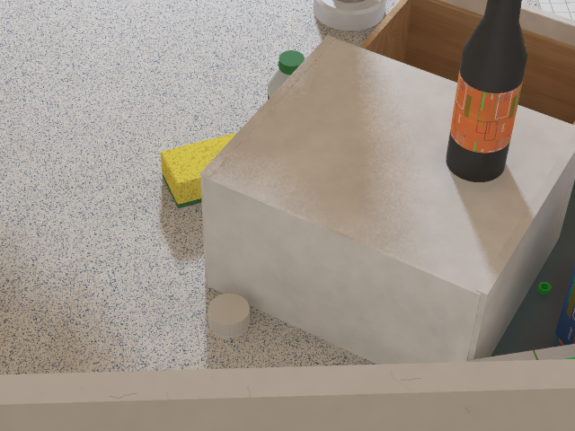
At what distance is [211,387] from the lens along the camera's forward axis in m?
0.654

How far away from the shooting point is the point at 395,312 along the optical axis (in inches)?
45.77

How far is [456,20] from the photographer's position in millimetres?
1466

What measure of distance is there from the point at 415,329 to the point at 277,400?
52.7 centimetres

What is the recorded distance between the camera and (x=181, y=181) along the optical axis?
1.361m

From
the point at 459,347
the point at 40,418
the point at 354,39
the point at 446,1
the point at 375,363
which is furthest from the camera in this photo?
the point at 354,39

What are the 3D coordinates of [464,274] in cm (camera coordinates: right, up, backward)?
(16.3, -5.4, -110.1)

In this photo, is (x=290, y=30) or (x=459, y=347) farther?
(x=290, y=30)

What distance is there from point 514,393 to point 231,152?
0.603 m

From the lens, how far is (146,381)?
2.151ft

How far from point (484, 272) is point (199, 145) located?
0.438m

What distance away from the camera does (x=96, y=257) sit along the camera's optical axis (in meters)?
1.331

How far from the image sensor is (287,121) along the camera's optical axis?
1246 mm

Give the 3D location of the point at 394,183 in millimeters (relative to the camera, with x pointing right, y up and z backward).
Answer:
(107, 32, -1184)

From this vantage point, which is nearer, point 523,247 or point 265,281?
point 523,247

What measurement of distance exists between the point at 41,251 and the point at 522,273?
0.529 metres

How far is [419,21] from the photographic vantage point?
1.497 meters
